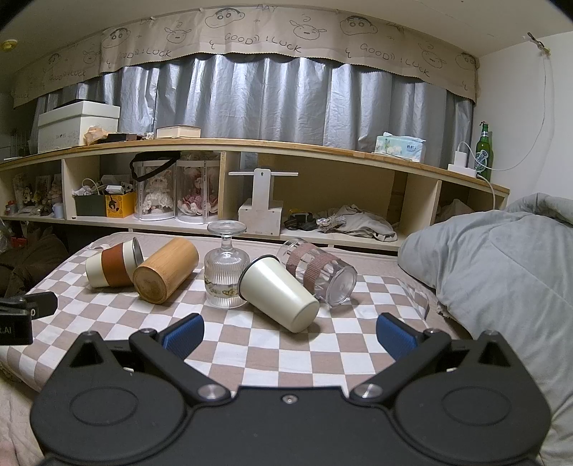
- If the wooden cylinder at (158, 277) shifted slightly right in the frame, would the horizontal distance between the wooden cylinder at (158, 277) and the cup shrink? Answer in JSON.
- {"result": "yes"}
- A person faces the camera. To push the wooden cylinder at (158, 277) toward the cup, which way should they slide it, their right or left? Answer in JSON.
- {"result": "left"}
